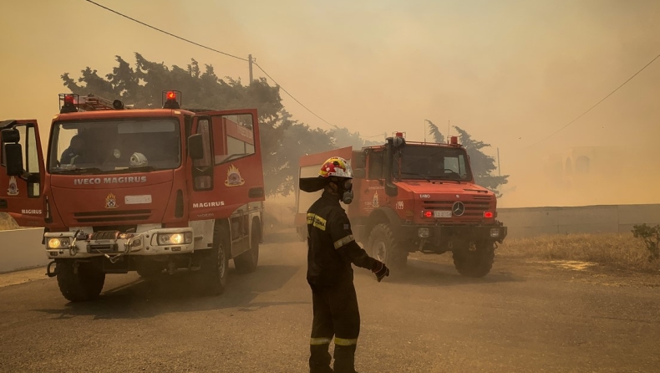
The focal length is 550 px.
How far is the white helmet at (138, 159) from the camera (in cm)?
878.1
